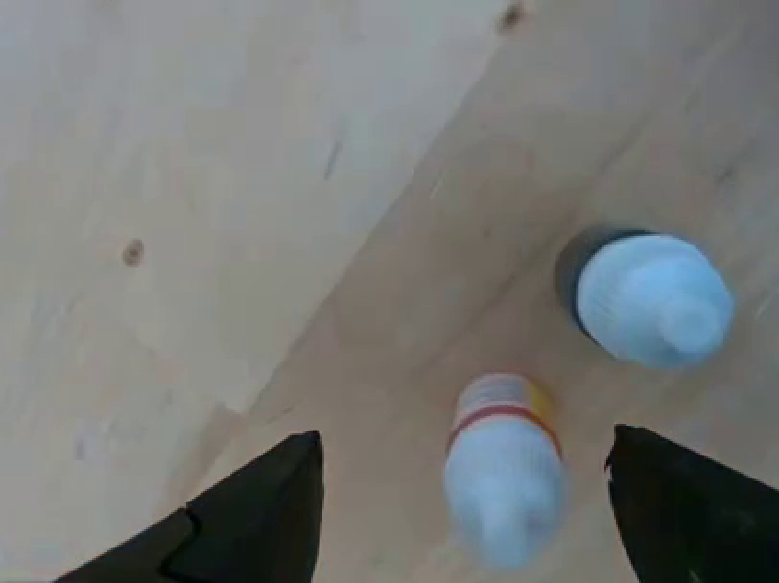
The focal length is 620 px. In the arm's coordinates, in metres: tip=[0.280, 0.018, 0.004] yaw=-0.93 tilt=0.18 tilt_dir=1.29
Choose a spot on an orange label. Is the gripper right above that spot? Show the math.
Orange label: at (532, 399)
Spot straight below the gripper: (462, 444)
Gap right in the picture ≈ 0.012 m
Gap up in the picture ≈ 0.008 m
Picture right, in the arm's axes = (cos(yaw), sin(yaw)) = (cos(-0.93), sin(-0.93)) = (0.598, -0.802)
Picture up, in the arm's axes = (-sin(yaw), cos(yaw)) = (0.802, 0.598)
Move = gap right × picture right + gap up × picture up = 0.012 × (0.598, -0.802) + 0.008 × (0.802, 0.598) = (0.014, -0.005) m
Goal = tip + move = (0.280, 0.018) + (0.014, -0.005) = (0.294, 0.013) m
Distance to move = √(0.014² + (-0.005)²) = 0.015 m
Lined up (within 0.02 m)? 0.015 < 0.02, so yes
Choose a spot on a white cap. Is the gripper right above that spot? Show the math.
White cap: at (653, 298)
Spot straight below the gripper: (462, 444)
Gap right in the picture ≈ 0.022 m
Gap up in the picture ≈ 0.031 m
Picture right, in the arm's axes = (cos(yaw), sin(yaw)) = (cos(-0.93), sin(-0.93)) = (0.598, -0.802)
Picture up, in the arm's axes = (-sin(yaw), cos(yaw)) = (0.802, 0.598)
Move = gap right × picture right + gap up × picture up = 0.022 × (0.598, -0.802) + 0.031 × (0.802, 0.598) = (0.038, 0.001) m
Goal = tip + move = (0.280, 0.018) + (0.038, 0.001) = (0.318, 0.019) m
Distance to move = √(0.038² + 0.001²) = 0.038 m
Lined up (within 0.02 m)? 0.038 ≥ 0.02, so no
